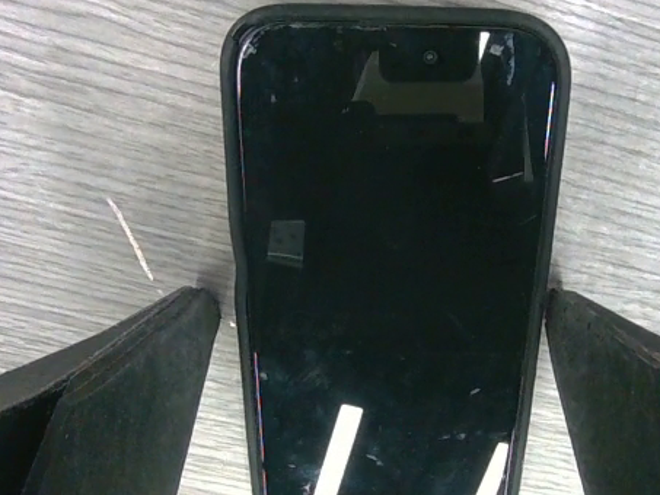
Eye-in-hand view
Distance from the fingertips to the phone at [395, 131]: 0.046m.
